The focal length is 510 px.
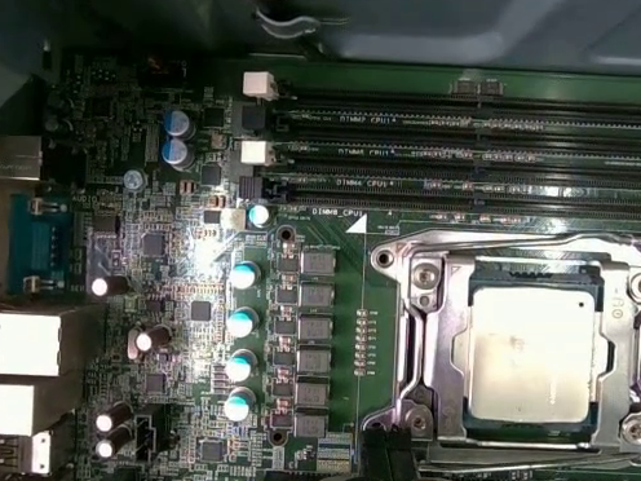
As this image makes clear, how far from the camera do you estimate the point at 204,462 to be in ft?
0.550

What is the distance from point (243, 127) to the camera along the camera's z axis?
0.150 m

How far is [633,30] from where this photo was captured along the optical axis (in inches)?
5.30

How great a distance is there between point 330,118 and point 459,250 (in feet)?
0.194

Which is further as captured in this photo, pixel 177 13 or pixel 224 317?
pixel 224 317

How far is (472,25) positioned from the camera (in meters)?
0.146

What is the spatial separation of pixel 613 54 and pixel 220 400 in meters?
0.164

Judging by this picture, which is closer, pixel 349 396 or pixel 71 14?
pixel 71 14

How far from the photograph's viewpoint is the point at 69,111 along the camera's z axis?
168mm

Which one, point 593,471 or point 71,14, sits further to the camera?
point 593,471

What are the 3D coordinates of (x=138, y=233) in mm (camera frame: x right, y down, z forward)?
(-59, -2, 168)

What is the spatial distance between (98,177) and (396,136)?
97mm

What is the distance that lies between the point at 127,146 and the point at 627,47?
6.16 inches

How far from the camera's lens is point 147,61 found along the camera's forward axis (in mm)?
150

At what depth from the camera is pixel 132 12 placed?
13.7 cm

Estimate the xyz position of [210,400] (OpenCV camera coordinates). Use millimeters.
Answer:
(-36, 52, 167)

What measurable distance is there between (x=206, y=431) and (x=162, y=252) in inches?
2.37

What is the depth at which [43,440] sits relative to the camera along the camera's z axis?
0.153 meters

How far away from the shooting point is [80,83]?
169mm

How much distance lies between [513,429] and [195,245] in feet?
0.390

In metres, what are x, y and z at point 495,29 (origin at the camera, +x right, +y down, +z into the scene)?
(0.050, -0.060, 0.145)
